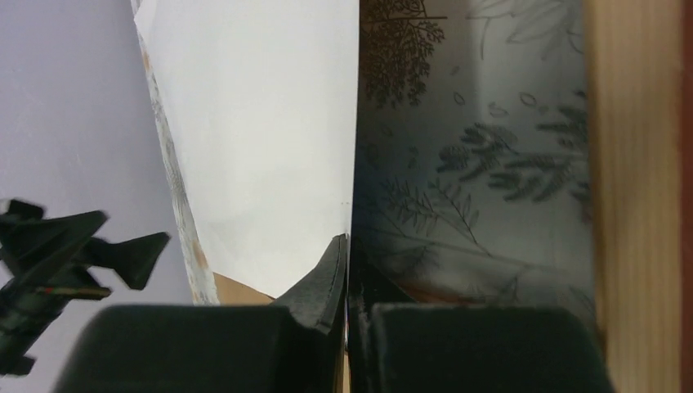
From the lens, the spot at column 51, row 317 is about 14.8 in away.
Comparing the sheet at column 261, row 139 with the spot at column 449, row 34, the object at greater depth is the sheet at column 261, row 139.
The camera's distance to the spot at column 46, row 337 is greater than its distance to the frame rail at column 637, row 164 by 20.3 in.
